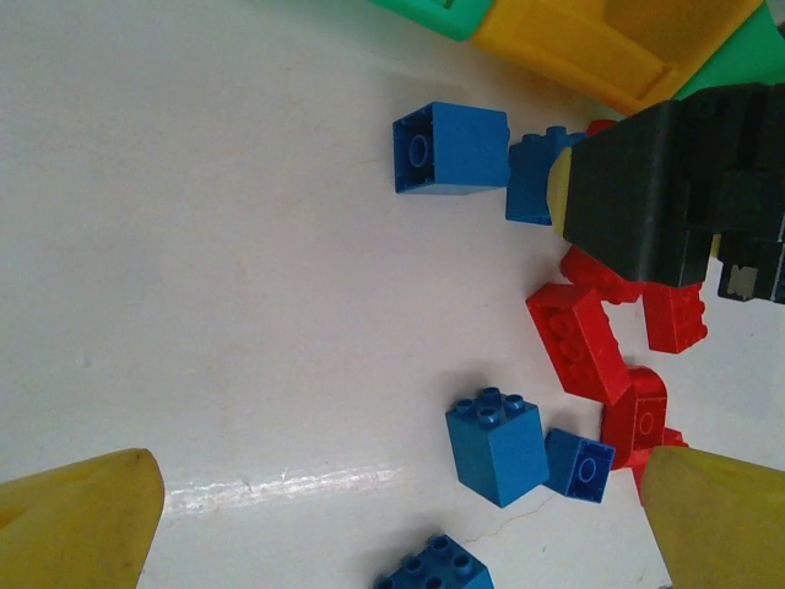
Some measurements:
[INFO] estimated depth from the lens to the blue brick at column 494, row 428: 0.21 m
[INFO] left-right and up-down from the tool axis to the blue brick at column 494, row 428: right by 0.04 m, down by 0.07 m
